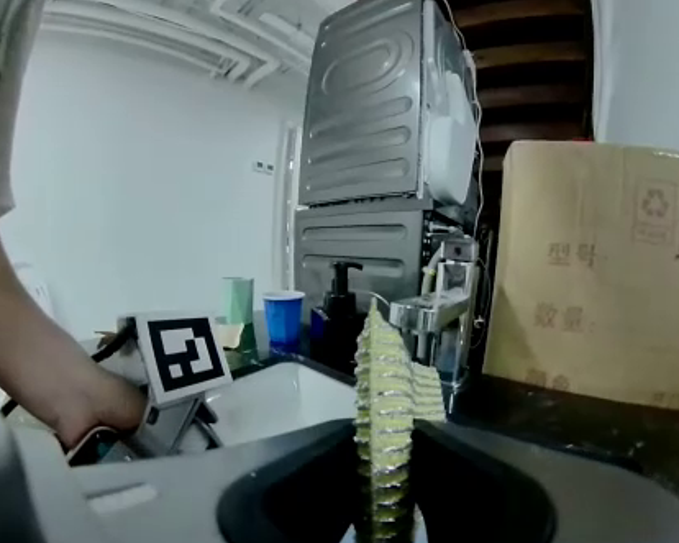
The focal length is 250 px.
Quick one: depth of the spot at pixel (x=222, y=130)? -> 6.6 ft from the camera.
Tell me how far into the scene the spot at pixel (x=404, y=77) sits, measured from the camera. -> I'd say 2.0 ft.
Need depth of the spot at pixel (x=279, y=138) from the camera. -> About 8.0 ft from the camera.
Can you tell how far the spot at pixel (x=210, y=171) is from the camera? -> I'd estimate 6.6 ft.
